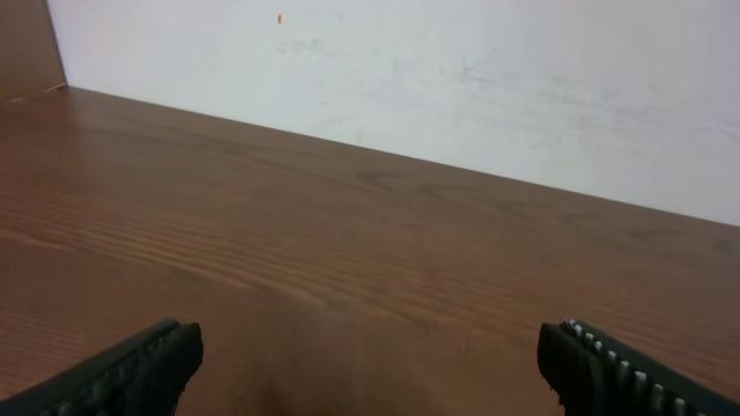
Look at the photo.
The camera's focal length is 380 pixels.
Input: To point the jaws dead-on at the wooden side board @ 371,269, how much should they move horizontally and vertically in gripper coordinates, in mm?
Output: It's 1mm left and 153mm down in the gripper's frame.
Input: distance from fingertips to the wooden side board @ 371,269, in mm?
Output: About 292mm from the wooden side board @ 371,269.
